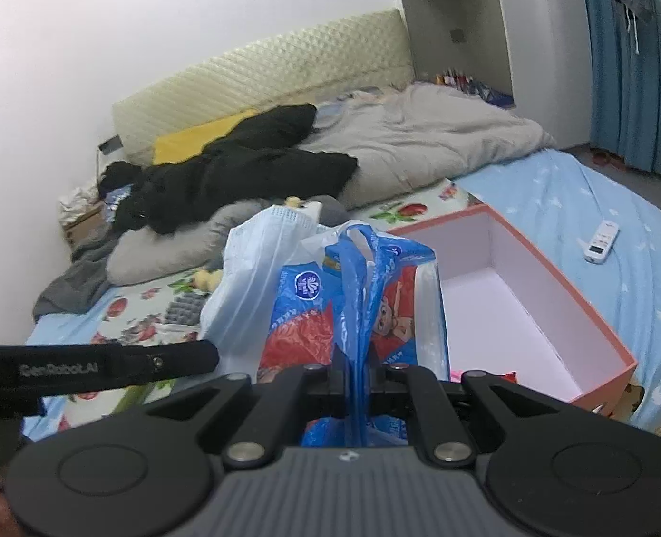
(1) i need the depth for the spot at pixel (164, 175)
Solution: Roughly 0.852 m from the viewpoint.
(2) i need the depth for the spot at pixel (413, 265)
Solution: Roughly 0.149 m from the viewpoint.
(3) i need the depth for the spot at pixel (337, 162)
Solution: Roughly 0.749 m from the viewpoint.
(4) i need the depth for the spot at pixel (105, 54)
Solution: Roughly 1.526 m from the viewpoint.
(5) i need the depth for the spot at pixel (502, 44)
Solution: Roughly 1.475 m from the viewpoint.
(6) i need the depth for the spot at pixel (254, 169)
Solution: Roughly 0.768 m from the viewpoint.
